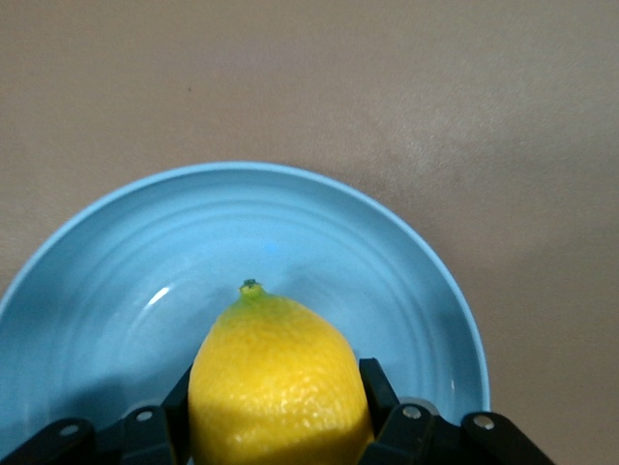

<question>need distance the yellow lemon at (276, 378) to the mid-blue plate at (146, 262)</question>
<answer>The direct distance between the yellow lemon at (276, 378) and the mid-blue plate at (146, 262) works out to 3.0 inches.</answer>
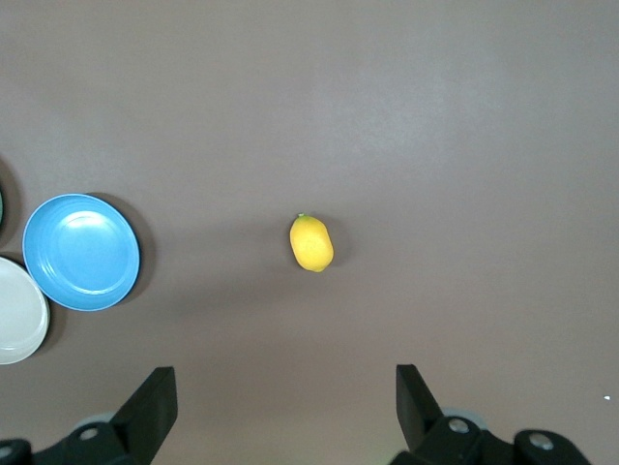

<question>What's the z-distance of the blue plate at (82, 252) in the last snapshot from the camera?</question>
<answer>Measured from the camera, the blue plate at (82, 252) in the last snapshot is 24.3 inches away.</answer>
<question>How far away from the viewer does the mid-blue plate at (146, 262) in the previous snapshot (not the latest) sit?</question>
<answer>The distance between the lens and the mid-blue plate at (146, 262) in the previous snapshot (not the latest) is 5.7 inches.</answer>
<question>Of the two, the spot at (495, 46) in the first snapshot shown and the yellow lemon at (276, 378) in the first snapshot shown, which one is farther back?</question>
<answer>Of the spot at (495, 46) in the first snapshot shown and the yellow lemon at (276, 378) in the first snapshot shown, the one sitting further away is the spot at (495, 46) in the first snapshot shown.</answer>
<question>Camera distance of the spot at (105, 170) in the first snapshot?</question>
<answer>The estimated depth of the spot at (105, 170) in the first snapshot from the camera is 6.1 inches.</answer>
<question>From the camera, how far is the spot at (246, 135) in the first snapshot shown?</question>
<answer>The distance between the lens and the spot at (246, 135) in the first snapshot shown is 6.3 inches.</answer>
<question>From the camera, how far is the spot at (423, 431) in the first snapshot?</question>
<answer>The depth of the spot at (423, 431) in the first snapshot is 4.0 inches.</answer>
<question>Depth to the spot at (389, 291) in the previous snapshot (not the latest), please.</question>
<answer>The z-distance from the camera to the spot at (389, 291) in the previous snapshot (not the latest) is 6.0 inches.</answer>
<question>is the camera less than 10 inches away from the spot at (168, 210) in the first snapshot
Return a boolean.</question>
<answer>true</answer>
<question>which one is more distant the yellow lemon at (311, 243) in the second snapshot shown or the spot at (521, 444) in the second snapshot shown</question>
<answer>Depth comparison of the yellow lemon at (311, 243) in the second snapshot shown and the spot at (521, 444) in the second snapshot shown: the farther is the yellow lemon at (311, 243) in the second snapshot shown.</answer>
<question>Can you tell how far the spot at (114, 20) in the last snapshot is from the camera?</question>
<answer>The camera is separated from the spot at (114, 20) in the last snapshot by 22.1 inches.</answer>
